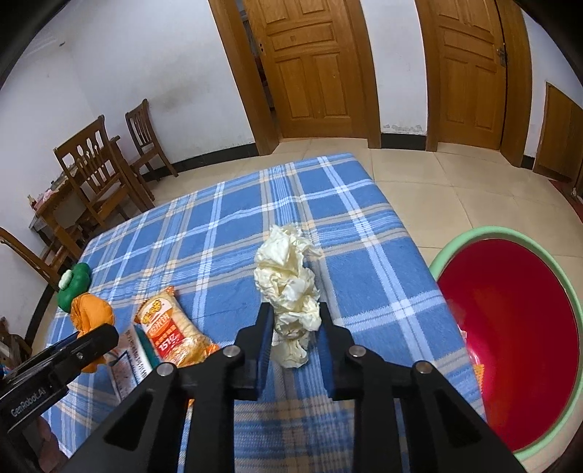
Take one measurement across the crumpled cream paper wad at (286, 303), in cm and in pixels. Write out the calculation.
Actual size ~ 8.8 cm
Edges: (286, 368), (288, 224)
Size in pixels = sqrt((288 - 286)**2 + (368 - 224)**2) = 144 px
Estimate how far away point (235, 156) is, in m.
1.81
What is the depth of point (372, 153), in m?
1.41
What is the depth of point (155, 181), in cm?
217.1
